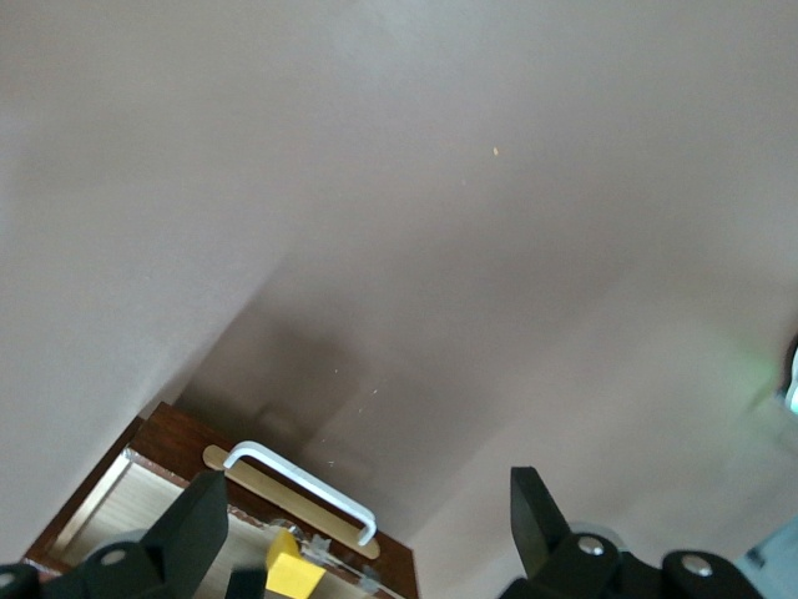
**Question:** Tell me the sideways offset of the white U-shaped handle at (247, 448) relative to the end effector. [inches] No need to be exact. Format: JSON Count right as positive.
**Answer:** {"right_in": -5}

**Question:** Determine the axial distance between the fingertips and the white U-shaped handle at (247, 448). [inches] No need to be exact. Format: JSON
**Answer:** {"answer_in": 11}

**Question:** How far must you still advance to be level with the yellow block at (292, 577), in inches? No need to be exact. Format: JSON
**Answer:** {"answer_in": 11}

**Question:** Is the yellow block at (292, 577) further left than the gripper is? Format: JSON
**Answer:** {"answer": true}

